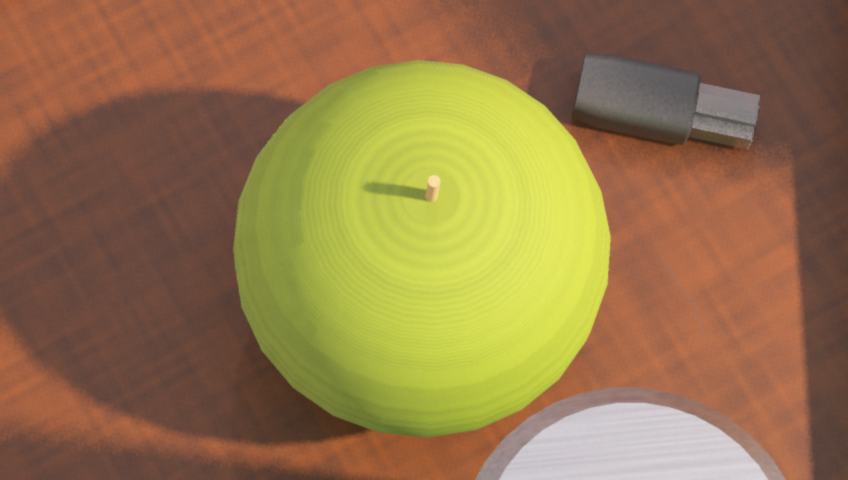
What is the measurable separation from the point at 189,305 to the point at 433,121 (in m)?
0.094

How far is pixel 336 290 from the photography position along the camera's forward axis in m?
0.571

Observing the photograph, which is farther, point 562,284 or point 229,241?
point 229,241

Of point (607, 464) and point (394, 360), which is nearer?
point (607, 464)

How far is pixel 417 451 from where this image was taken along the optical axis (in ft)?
2.076

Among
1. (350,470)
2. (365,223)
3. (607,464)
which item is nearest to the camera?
(607,464)

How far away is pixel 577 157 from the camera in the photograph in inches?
23.42

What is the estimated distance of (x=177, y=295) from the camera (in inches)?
25.22

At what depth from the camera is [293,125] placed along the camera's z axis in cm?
59.3

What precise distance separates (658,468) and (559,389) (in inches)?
5.12

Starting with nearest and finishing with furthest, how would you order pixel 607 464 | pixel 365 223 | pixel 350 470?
pixel 607 464 < pixel 365 223 < pixel 350 470

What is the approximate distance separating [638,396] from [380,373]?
0.079 metres

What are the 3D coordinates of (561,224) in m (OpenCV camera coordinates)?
(0.029, -0.003, 0.579)

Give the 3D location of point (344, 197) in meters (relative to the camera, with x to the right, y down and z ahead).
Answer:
(-0.017, -0.009, 0.572)

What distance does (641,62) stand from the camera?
0.651 metres

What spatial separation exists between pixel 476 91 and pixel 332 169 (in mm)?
37

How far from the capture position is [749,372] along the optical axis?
2.108ft

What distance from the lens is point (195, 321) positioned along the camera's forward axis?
639mm

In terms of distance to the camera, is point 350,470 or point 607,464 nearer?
point 607,464

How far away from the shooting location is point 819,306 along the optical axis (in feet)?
2.127

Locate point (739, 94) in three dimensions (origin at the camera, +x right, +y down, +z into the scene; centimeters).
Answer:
(7.5, -3.5, 65.3)

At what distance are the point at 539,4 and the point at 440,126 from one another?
3.89 inches

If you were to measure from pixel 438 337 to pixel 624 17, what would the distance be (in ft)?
0.427
